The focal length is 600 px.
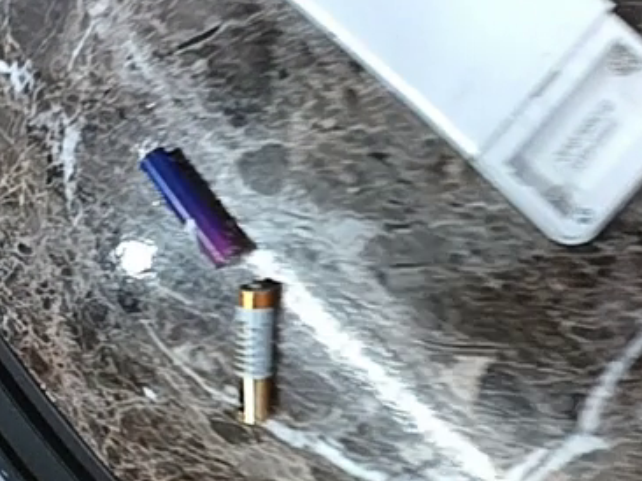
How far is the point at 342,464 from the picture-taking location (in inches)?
7.09

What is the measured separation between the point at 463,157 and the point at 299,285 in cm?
6.1

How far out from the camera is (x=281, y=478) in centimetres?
18.7

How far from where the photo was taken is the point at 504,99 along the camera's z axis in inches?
5.50

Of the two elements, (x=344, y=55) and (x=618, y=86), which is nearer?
(x=618, y=86)

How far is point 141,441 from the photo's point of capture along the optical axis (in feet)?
0.670

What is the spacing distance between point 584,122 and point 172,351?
14.5cm

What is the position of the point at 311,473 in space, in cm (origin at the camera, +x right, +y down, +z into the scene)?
(-0.4, 7.4, 18.4)

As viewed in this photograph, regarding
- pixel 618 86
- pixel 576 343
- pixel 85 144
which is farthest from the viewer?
pixel 85 144

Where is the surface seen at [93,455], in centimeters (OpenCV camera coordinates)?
(-8.9, 8.3, 21.3)

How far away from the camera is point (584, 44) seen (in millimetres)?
134

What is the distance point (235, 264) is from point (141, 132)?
55 mm

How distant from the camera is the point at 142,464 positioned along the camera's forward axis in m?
0.205

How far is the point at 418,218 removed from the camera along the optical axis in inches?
6.56

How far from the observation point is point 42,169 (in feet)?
0.685

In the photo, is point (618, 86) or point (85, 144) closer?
point (618, 86)

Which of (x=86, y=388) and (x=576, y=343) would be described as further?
(x=86, y=388)

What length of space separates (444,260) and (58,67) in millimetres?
154

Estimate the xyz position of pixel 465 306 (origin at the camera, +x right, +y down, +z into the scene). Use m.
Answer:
(0.040, 0.019, 0.164)

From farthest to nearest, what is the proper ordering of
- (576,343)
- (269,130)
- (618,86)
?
(269,130), (576,343), (618,86)

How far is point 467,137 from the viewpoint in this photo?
144mm

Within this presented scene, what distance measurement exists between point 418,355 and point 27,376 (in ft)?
0.515

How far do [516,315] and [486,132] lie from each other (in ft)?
0.172
